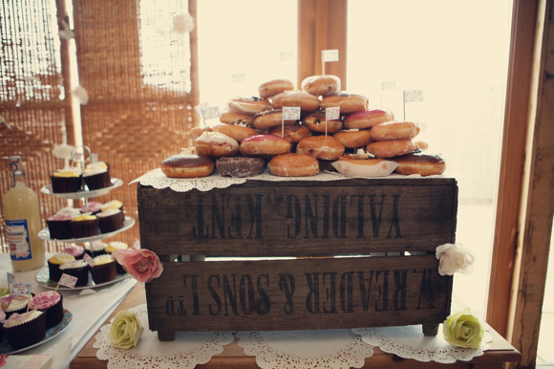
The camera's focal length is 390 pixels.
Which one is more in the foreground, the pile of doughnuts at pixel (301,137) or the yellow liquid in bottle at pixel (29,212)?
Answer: pile of doughnuts
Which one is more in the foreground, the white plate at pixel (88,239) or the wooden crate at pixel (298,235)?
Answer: wooden crate
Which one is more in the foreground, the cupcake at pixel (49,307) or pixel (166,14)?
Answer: cupcake at pixel (49,307)
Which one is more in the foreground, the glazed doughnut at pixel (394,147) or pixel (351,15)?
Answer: glazed doughnut at pixel (394,147)
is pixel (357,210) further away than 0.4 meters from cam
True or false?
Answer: true
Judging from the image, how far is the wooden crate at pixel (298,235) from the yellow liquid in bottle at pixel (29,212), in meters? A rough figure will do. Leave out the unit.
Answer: 0.68
